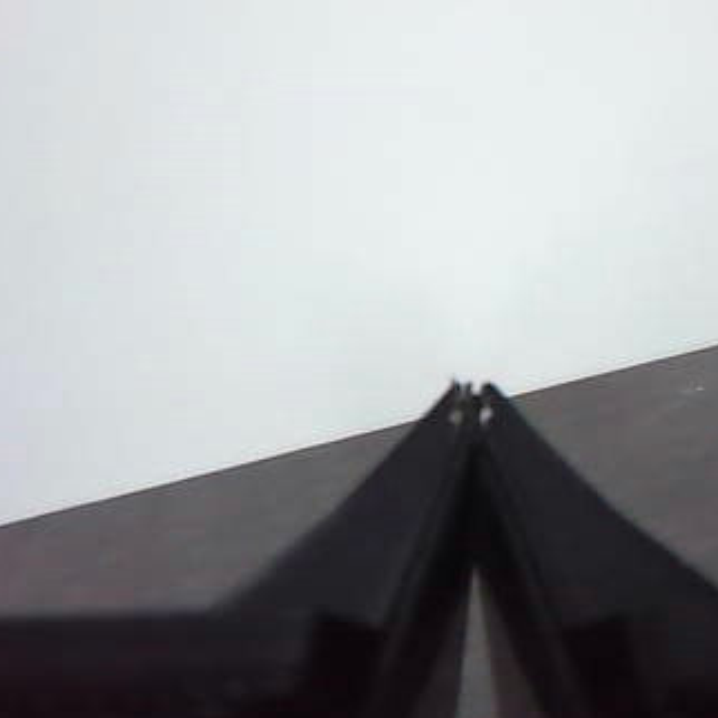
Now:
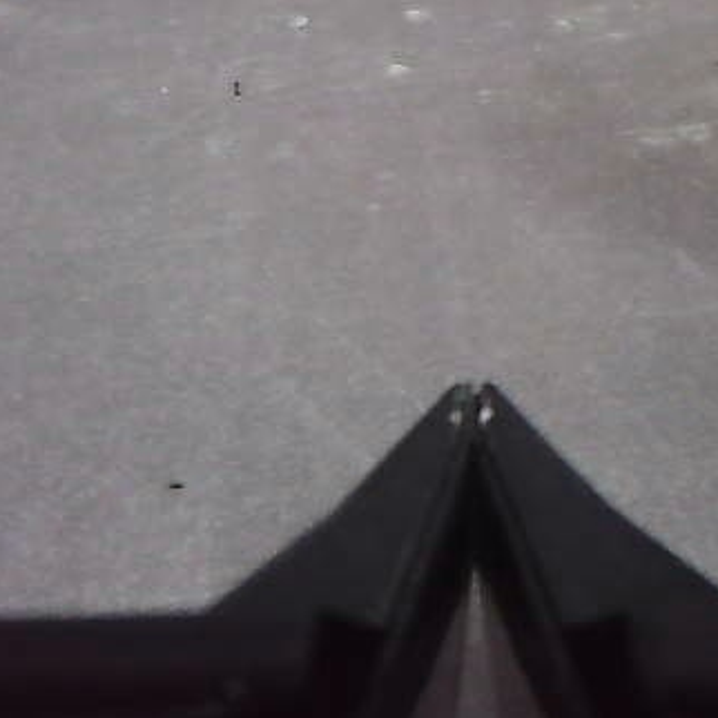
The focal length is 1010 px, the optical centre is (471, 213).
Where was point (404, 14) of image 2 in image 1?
hidden
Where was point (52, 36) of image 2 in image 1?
hidden
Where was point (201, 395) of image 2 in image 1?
out of view
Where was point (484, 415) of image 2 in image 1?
on the gripper
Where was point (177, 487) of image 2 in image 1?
out of view
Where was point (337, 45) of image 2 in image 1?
hidden
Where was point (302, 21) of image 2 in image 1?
hidden
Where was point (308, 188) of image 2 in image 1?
out of view
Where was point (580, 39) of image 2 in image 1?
hidden
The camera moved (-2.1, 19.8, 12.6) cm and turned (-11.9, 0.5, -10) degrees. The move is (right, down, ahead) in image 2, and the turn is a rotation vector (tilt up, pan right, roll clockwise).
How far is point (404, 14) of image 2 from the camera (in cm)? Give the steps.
Match in image 1: hidden, so can't triangulate
Depth ≈ 54.9 cm
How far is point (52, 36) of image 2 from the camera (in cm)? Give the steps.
Match in image 1: hidden, so can't triangulate
Depth ≈ 52.3 cm
